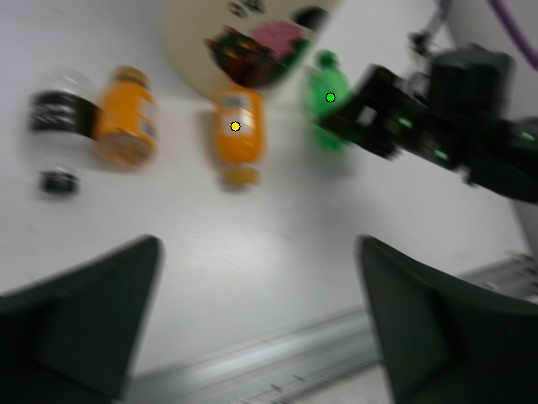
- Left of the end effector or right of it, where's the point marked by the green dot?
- right
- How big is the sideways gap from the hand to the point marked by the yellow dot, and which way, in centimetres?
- 3.7 cm left
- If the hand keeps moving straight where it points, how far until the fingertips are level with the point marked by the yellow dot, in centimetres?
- 24.6 cm
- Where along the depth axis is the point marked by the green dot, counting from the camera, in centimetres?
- 49.8 cm
